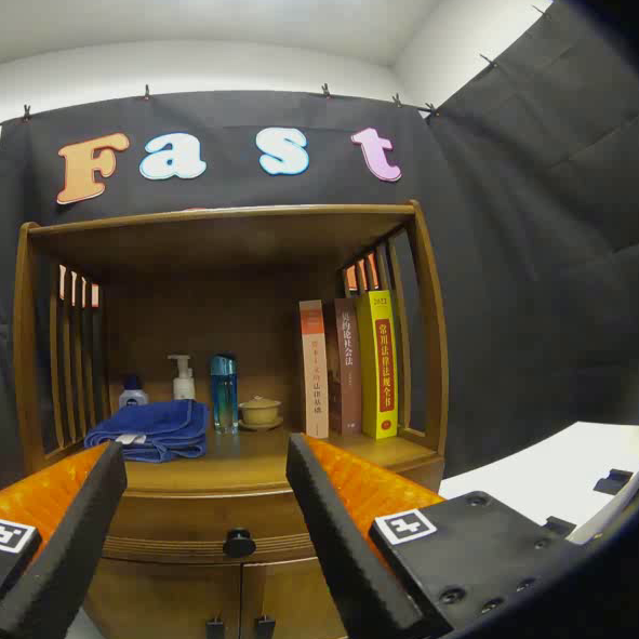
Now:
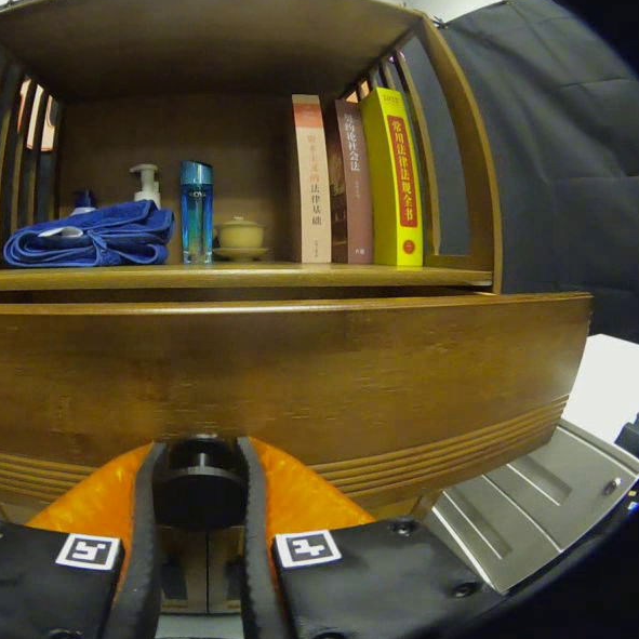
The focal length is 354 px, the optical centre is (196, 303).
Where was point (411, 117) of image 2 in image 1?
[394, 314]
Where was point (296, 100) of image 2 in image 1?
[303, 306]
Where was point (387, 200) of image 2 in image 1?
[372, 390]
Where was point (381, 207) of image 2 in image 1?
[367, 393]
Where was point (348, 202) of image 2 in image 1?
[343, 389]
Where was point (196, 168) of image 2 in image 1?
[222, 361]
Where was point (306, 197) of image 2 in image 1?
[310, 392]
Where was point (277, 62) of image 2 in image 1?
[286, 259]
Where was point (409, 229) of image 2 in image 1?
[387, 412]
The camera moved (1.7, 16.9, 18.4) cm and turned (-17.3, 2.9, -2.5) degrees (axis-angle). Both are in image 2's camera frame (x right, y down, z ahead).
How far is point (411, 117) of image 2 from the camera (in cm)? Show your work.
Match in image 1: (394, 314)
Lens distortion: too large to triangulate
Depth ~ 34.9 cm
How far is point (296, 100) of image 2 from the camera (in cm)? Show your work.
Match in image 1: (303, 306)
Lens distortion: too large to triangulate
Depth ~ 42.1 cm
